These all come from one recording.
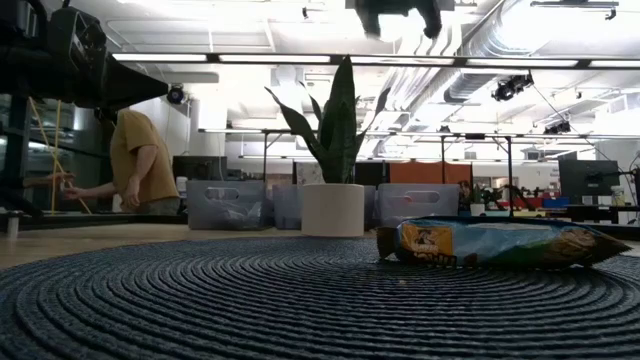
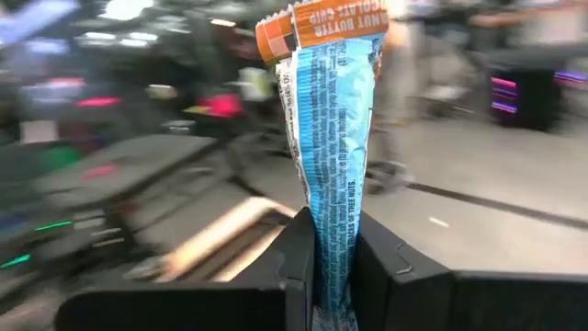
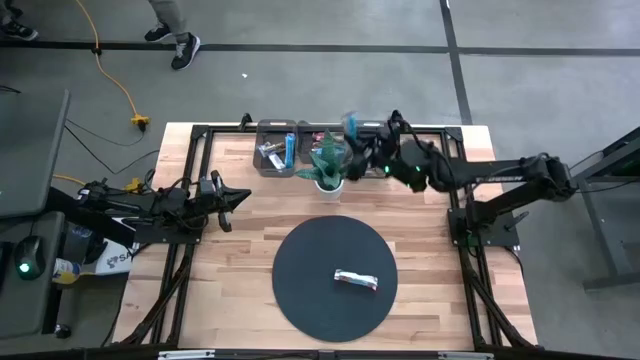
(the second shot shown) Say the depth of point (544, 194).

1.72 meters

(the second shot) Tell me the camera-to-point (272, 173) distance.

2.91 meters

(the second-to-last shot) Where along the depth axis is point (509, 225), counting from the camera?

1.59 meters

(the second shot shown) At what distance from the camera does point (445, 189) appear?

2.01 meters

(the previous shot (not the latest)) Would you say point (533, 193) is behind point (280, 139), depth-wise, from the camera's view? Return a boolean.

false

